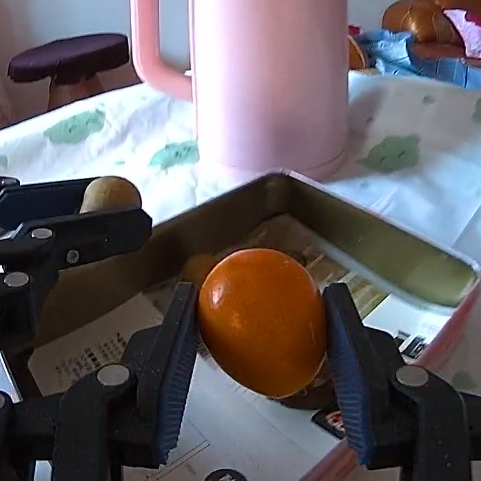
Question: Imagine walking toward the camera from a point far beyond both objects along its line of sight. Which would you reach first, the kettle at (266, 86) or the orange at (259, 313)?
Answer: The kettle.

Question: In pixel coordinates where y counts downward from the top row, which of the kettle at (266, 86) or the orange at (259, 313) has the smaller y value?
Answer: The kettle.

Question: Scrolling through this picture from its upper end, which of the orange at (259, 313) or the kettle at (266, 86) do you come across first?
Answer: The kettle.

